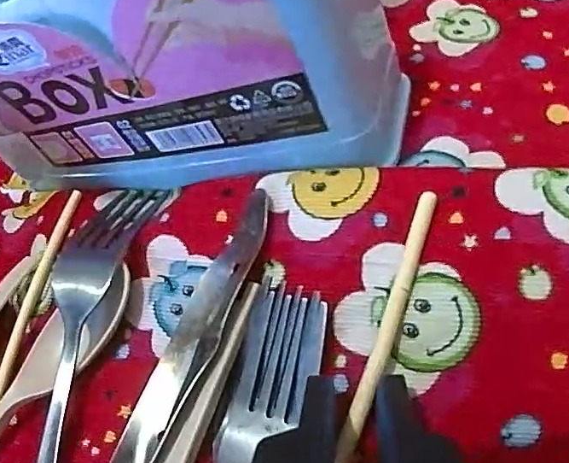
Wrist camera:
<question>What distance separates the spot at pixel (380, 87) from the camera?
[A] 78 mm
[B] 165 mm</question>
<answer>B</answer>
<question>what depth is the spot at pixel (189, 408) at
[A] 139 mm
[B] 72 mm</question>
<answer>A</answer>
<question>Which is nearest the camera out of the spot at pixel (31, 32) and the spot at pixel (39, 174)?
[A] the spot at pixel (39, 174)
[B] the spot at pixel (31, 32)</question>
<answer>B</answer>
